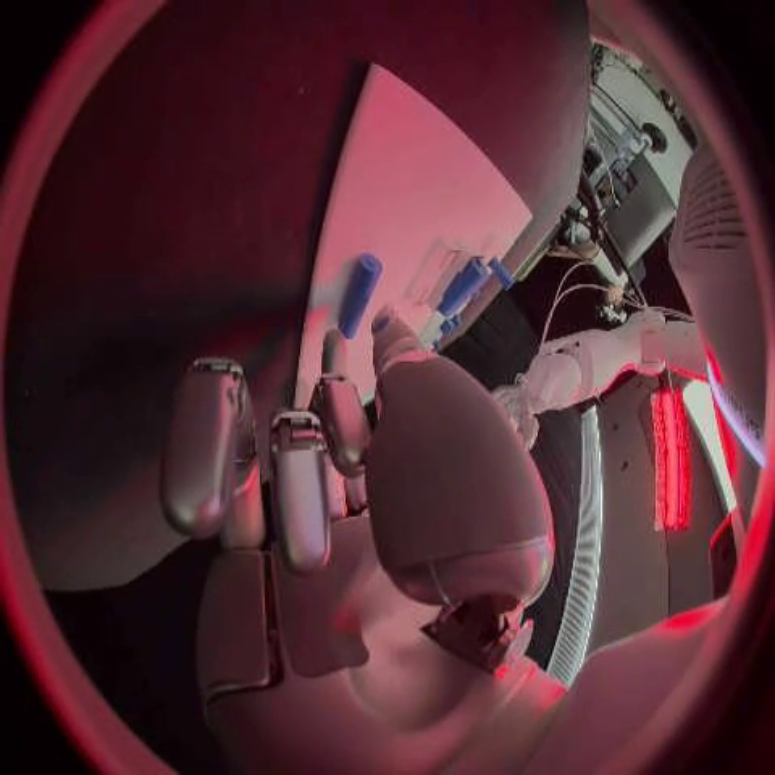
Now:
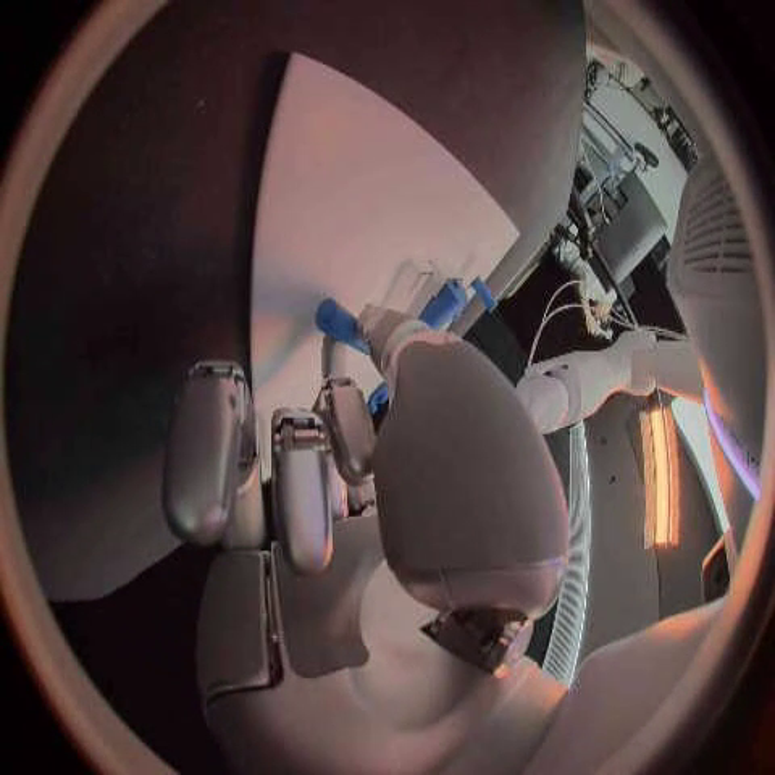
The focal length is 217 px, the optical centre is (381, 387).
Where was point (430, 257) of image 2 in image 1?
[457, 238]
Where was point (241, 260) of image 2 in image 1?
[313, 233]
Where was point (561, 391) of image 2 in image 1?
[574, 367]
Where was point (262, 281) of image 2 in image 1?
[328, 253]
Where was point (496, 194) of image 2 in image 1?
[513, 181]
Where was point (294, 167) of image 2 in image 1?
[365, 158]
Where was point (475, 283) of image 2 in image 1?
[492, 263]
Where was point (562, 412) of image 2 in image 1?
[576, 388]
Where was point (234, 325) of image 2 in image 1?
[298, 292]
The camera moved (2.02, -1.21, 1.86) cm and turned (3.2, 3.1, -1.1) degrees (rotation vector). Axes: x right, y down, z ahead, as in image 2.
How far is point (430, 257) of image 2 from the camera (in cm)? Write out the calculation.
Same point in image 1: (457, 238)
Lens distortion: too large to triangulate
Depth by eye ~ 16.2 cm
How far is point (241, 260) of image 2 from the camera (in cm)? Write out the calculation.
Same point in image 1: (313, 233)
Lens distortion: too large to triangulate
Depth by eye ~ 6.9 cm
